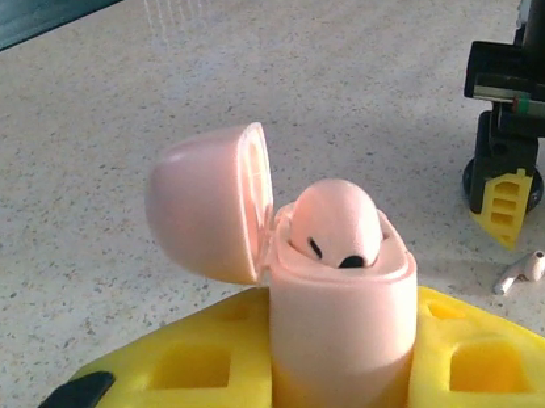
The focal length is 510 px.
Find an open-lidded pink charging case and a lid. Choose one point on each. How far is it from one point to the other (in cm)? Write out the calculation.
Open-lidded pink charging case: at (342, 322), depth ~ 6.1 cm
Lid: at (208, 197), depth ~ 6.2 cm
Difference across the image ~ 2.2 cm
Depth difference = 6.2 - 6.1 = 0.1 cm
Straight-line distance = sqrt(difference across the image**2 + depth difference**2) = sqrt(2.2**2 + 0.1**2) = 2.2 cm
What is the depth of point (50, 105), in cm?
43.7
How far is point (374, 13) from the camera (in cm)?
57.5
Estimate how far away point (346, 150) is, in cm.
37.4
